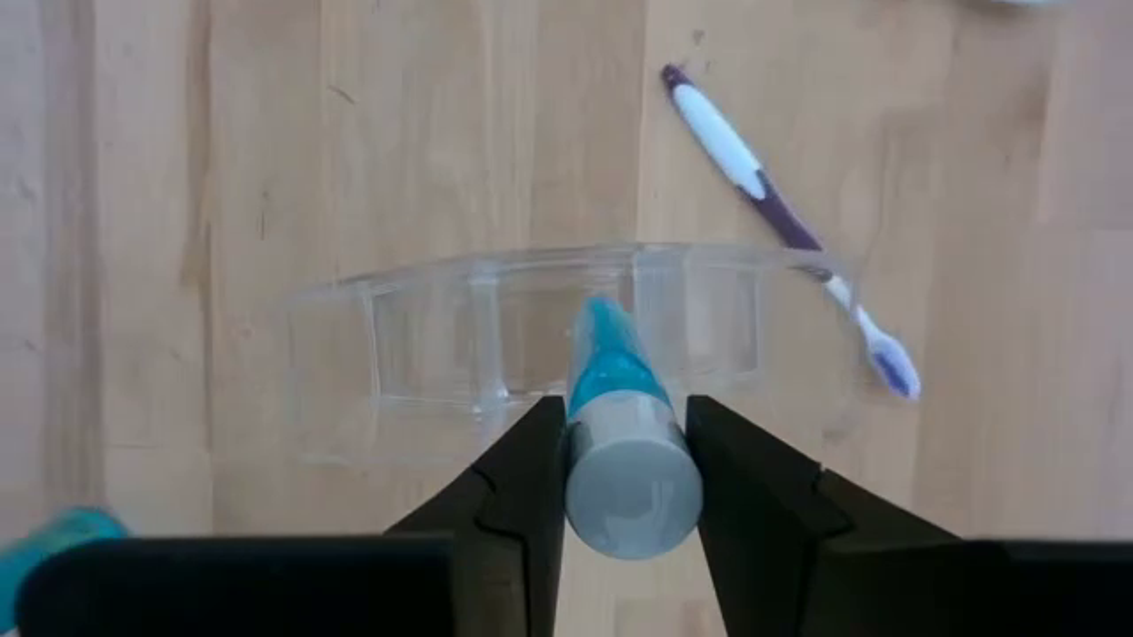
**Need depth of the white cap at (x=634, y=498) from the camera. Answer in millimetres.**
approximately 85 millimetres

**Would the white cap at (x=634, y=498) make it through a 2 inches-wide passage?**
yes

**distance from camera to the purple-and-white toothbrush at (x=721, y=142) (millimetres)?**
approximately 249 millimetres

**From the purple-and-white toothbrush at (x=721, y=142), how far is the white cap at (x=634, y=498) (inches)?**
approximately 8.0 inches

